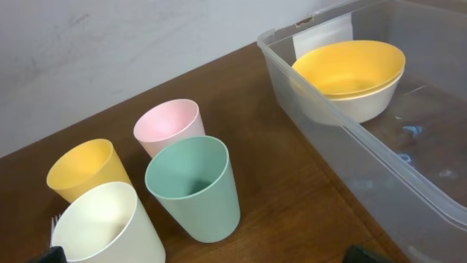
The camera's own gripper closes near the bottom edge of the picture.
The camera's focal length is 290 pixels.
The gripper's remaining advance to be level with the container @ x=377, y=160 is 3.9 in.
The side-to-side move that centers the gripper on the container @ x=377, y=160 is 4.4 in to the right.
